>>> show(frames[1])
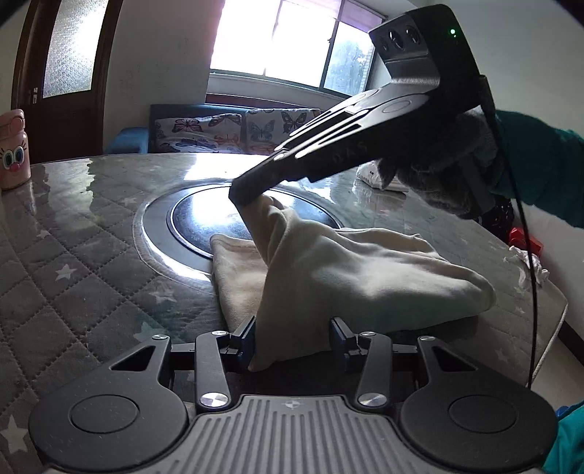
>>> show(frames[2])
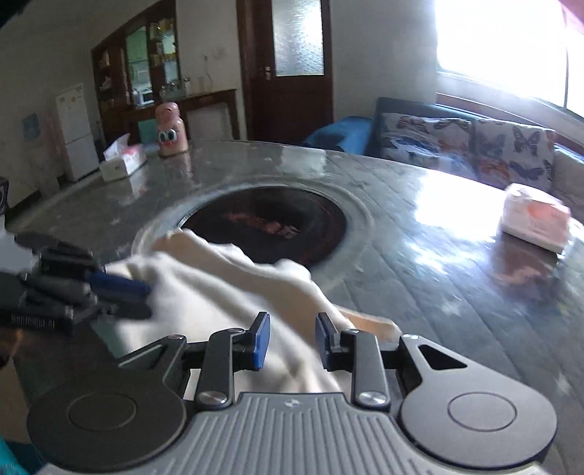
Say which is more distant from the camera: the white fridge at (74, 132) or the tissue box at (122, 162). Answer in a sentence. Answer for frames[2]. Of the two, the white fridge at (74, 132) and the tissue box at (122, 162), the farther is the white fridge.
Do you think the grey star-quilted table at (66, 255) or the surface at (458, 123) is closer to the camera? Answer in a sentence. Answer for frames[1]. For the grey star-quilted table at (66, 255) versus the surface at (458, 123), closer to the camera is the surface at (458, 123).
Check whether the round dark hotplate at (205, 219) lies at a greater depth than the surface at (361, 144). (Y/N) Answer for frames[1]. Y
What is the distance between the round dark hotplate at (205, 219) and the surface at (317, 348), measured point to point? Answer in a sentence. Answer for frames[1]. The direct distance between the round dark hotplate at (205, 219) and the surface at (317, 348) works out to 0.226 meters.
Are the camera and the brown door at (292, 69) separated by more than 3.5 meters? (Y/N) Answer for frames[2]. N
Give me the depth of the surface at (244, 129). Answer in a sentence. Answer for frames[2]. The surface at (244, 129) appears at a camera distance of 2.346 meters.
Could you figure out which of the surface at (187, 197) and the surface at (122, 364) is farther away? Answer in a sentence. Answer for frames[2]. From the camera's viewpoint, the farther of the surface at (187, 197) and the surface at (122, 364) is the surface at (187, 197).
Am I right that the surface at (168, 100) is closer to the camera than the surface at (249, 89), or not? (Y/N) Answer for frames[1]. Y
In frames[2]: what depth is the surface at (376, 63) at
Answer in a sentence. From the lens, the surface at (376, 63) is about 1.508 meters away.
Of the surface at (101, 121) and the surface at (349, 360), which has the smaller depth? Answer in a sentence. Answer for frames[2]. Between the surface at (101, 121) and the surface at (349, 360), the one more in the foreground is the surface at (349, 360).
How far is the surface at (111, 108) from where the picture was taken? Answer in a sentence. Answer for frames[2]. Looking through the camera, the surface at (111, 108) is about 3.097 meters away.
